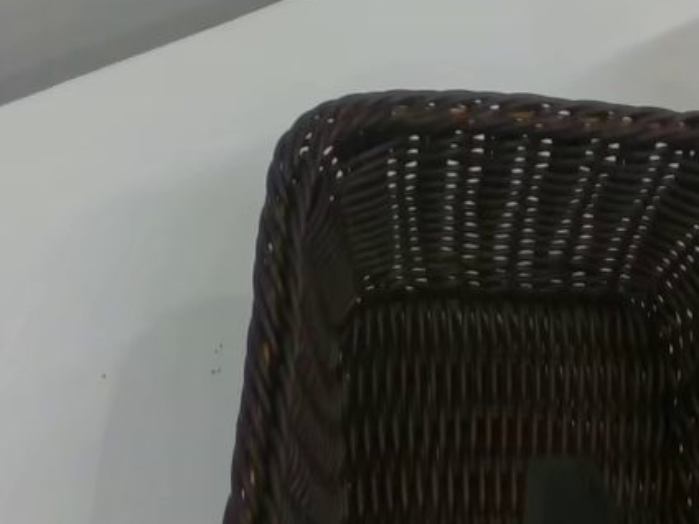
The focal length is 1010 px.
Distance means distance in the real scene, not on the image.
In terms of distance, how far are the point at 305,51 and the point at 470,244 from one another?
0.558 feet

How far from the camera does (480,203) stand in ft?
1.320

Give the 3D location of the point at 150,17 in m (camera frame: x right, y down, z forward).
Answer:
(-0.115, -0.141, 0.599)

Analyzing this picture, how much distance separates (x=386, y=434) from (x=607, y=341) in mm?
104

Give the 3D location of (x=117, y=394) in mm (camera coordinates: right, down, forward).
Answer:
(-98, 56, 428)

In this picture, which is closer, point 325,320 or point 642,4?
point 325,320

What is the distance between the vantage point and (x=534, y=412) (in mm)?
406

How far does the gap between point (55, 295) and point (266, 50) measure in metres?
0.174

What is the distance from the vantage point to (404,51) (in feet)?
1.755

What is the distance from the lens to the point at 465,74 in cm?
52.5

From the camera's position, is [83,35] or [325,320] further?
[83,35]

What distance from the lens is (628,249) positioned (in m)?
0.420

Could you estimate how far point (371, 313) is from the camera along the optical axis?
43.2 centimetres

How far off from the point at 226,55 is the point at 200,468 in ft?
0.750

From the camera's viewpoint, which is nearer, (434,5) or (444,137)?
(444,137)

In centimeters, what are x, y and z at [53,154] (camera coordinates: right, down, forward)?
(-14.3, -5.2, 49.8)

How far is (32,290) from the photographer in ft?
1.494

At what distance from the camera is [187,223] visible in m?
0.475

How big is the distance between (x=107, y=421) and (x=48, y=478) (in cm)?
3.2

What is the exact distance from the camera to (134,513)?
40.0cm

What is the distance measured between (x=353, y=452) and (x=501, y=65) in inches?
9.15
